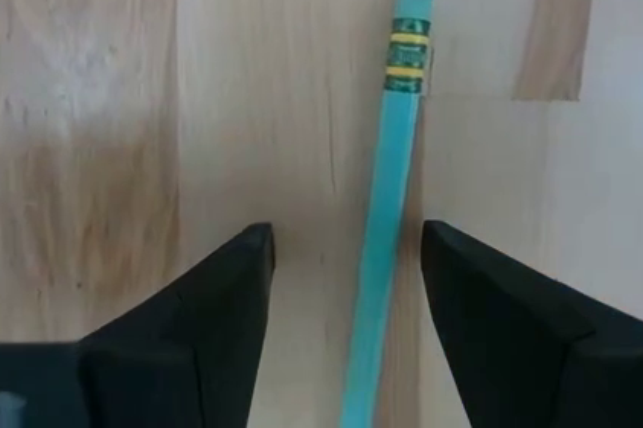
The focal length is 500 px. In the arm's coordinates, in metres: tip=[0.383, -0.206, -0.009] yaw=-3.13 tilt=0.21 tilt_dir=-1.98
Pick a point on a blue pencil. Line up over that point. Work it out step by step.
Blue pencil: pixel (415, 0)
Going straight down, the gripper lands at: (341, 245)
Error right in the picture ≈ 0.011 m
Error up in the picture ≈ 0.050 m
Picture right, in the arm's axes = (cos(yaw), sin(yaw)) = (cos(-3.13), sin(-3.13)) = (-1.000, -0.012)
Picture up, in the arm's axes = (-sin(yaw), cos(yaw)) = (0.012, -1.000)
Move = error right · picture right + error up · picture up = 0.011 · (-1.000, -0.012) + 0.050 · (0.012, -1.000) = (-0.010, -0.050) m
New position = tip + move = (0.383, -0.206) + (-0.010, -0.050) = (0.373, -0.256) m
Length of the move = √((-0.010)² + (-0.050)²) = 0.051 m
Lined up already (within 0.02 m)? 0.051 ≥ 0.02, so no
